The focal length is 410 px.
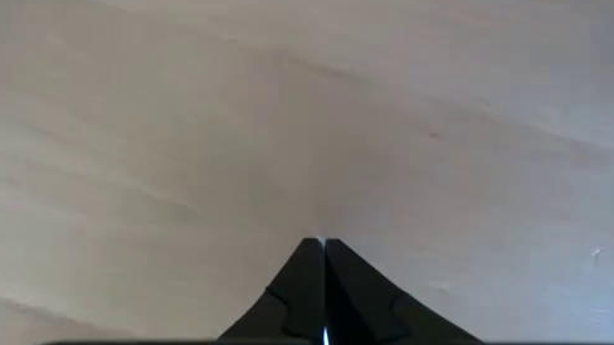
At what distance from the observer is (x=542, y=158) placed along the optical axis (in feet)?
0.362

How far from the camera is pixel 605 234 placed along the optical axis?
114 mm

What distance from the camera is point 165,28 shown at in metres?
0.105

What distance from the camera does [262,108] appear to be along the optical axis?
0.356 feet

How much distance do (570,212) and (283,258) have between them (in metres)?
0.079

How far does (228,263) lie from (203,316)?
1.9cm

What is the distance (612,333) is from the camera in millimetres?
120

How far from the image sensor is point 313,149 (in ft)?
0.363

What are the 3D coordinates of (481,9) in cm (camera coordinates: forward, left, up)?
(10.3, -4.2, 4.0)

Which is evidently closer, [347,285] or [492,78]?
[347,285]

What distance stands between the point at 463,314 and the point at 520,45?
2.93 inches

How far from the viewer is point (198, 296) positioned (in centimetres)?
12.0

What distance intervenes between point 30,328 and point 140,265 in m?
0.044

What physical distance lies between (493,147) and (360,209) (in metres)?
0.038

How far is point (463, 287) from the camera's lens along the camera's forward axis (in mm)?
118

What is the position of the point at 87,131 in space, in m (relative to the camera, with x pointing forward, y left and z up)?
(0.110, 0.061, 0.011)

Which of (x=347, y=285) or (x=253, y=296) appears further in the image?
(x=253, y=296)

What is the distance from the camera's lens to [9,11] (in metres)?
0.104

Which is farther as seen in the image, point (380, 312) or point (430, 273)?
point (430, 273)

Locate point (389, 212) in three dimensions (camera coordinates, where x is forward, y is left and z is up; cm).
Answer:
(11.4, -2.3, -1.1)

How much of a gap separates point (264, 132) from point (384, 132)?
0.032 m
